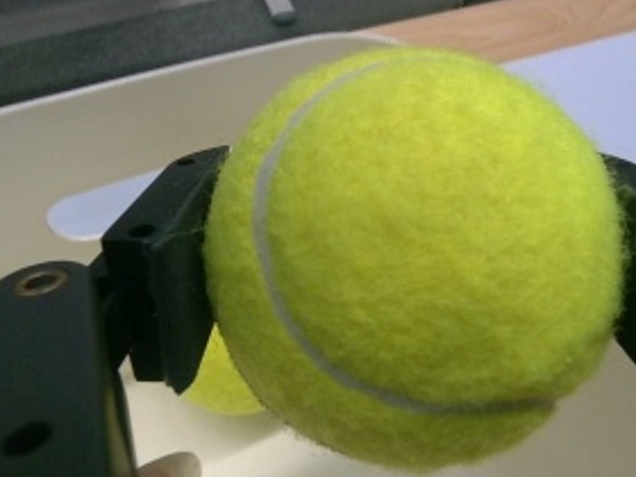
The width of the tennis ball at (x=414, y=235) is 4.9 cm.
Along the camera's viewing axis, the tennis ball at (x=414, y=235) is 4.9 cm out.
